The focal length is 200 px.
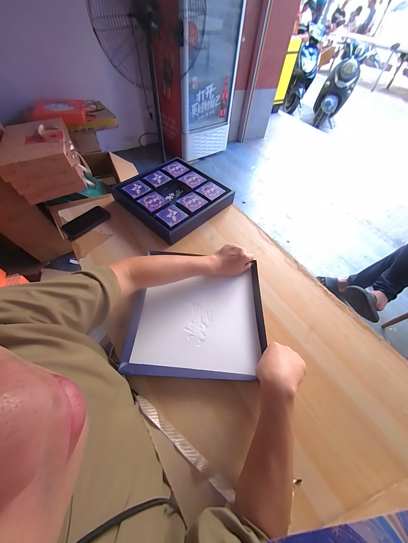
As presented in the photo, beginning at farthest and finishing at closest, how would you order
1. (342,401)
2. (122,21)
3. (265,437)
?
(122,21) → (342,401) → (265,437)

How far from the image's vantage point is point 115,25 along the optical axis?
122.7 cm

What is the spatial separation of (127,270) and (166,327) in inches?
7.36

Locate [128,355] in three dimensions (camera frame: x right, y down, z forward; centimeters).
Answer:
(-17.7, 19.8, 48.3)

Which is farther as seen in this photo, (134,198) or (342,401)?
(134,198)

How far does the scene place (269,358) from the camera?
0.398 meters

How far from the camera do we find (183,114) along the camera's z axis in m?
2.068

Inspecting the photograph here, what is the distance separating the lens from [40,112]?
1.691 meters

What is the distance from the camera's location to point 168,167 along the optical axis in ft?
2.883

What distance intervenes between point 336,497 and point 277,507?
18.6 centimetres

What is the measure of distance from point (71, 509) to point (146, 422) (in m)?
0.269

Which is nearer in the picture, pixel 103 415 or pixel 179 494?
pixel 103 415

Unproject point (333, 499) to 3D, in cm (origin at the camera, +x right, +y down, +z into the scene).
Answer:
(23.8, 41.9, 37.5)

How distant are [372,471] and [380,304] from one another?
3.001 feet

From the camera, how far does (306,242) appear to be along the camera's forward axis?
191.8cm

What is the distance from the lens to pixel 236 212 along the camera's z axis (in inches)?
32.52

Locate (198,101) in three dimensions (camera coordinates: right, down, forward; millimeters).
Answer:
(-57, -1756, 2106)

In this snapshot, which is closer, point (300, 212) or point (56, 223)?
point (56, 223)

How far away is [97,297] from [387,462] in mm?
668

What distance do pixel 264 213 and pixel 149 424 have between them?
6.675ft

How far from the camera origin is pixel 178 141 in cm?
244.1

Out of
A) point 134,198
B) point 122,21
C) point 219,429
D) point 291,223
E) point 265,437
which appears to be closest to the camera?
point 265,437

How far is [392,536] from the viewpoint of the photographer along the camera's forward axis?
0.906 ft
